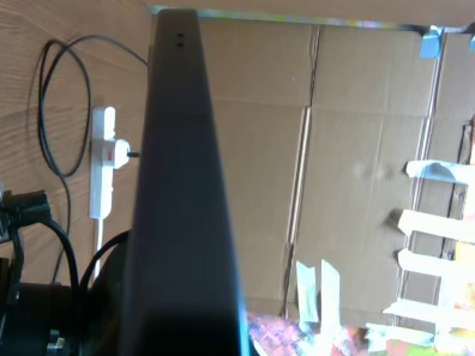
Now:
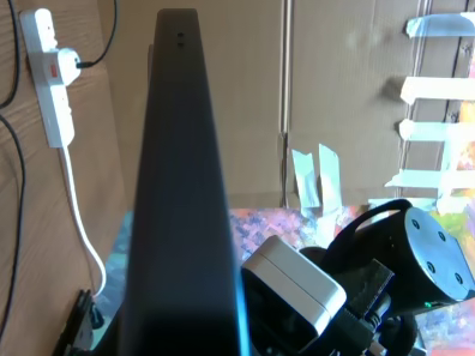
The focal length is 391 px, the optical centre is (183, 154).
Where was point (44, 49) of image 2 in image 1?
[105, 137]
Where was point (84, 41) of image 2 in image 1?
[131, 134]
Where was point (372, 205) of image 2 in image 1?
[370, 330]
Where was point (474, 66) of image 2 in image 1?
[467, 211]
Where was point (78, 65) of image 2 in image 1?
[128, 154]
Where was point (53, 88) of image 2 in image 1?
[105, 168]
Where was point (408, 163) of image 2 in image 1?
[406, 293]
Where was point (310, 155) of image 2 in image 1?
[312, 268]
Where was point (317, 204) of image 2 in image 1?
[315, 319]
